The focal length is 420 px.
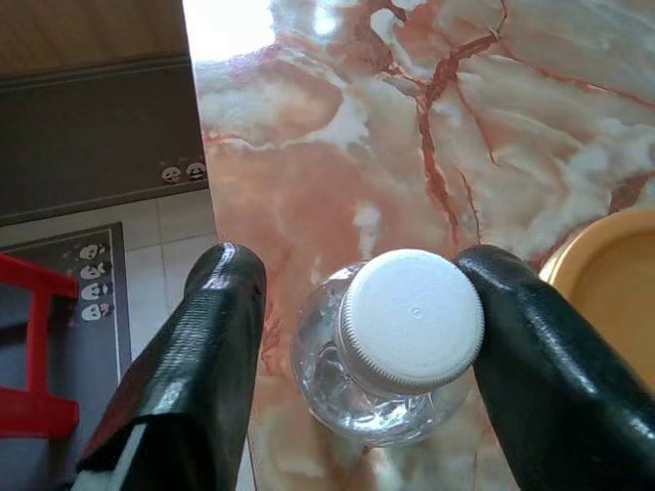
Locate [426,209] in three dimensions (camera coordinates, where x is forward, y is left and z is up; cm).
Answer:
(25.0, -5.7, 2.0)

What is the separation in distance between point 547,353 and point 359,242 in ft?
0.573

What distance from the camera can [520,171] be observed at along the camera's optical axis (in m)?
0.263

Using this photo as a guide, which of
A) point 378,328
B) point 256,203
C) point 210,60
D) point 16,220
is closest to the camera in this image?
point 378,328

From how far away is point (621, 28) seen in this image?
327mm

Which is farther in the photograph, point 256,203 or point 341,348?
point 256,203

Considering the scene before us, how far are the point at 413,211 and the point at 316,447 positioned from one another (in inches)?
5.48

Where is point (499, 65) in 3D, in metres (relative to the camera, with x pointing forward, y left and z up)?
(0.304, -0.123, 0.129)

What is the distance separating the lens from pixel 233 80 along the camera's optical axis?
0.953 feet

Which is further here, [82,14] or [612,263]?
[82,14]

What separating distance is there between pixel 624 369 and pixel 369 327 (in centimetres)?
4.0

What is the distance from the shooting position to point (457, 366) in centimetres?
7.7

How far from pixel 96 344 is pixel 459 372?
1.036 m

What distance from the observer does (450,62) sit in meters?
0.303

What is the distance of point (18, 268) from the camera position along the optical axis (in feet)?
2.674

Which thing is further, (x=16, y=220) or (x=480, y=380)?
(x=16, y=220)

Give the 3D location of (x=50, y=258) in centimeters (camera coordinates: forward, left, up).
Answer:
(101.1, 68.9, -4.1)

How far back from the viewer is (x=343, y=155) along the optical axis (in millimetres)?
265

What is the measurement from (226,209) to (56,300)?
0.937 meters

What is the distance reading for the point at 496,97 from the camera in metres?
0.290

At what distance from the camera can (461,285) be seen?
83 mm

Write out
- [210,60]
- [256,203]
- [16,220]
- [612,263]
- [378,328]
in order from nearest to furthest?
[378,328], [612,263], [256,203], [210,60], [16,220]

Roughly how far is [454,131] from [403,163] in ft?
0.147
